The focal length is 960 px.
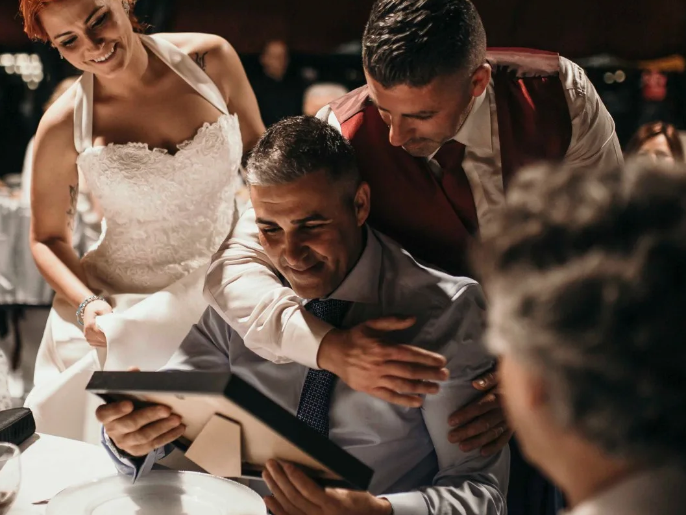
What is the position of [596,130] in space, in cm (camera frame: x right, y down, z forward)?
(55, -28, 215)

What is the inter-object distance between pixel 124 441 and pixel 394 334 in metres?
0.56

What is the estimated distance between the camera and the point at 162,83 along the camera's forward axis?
2810 mm

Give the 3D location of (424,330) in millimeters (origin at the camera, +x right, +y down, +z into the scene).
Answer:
(157, 140, 1900)

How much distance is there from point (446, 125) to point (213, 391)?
0.89 metres

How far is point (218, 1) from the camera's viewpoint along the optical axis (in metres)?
8.75

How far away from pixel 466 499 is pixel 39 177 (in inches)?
63.5

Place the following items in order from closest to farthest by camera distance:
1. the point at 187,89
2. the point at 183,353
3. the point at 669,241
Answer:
1. the point at 669,241
2. the point at 183,353
3. the point at 187,89

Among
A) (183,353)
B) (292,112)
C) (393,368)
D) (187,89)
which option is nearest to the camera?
(393,368)

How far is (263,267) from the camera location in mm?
1988

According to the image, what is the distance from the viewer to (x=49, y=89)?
318 inches

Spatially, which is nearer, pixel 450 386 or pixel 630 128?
pixel 450 386

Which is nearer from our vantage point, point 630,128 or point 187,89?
point 187,89

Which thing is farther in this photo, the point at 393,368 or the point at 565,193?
the point at 393,368

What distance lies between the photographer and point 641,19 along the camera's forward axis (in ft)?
31.8

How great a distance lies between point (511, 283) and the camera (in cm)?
85

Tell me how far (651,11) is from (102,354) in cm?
843

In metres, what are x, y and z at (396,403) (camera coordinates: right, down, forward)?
(0.09, 0.25, 1.69)

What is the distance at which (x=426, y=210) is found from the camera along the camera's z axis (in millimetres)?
2071

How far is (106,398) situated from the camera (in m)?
1.48

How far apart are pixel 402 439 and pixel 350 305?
0.92 ft

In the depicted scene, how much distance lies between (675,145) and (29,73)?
228 inches

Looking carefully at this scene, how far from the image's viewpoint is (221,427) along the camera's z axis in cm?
143
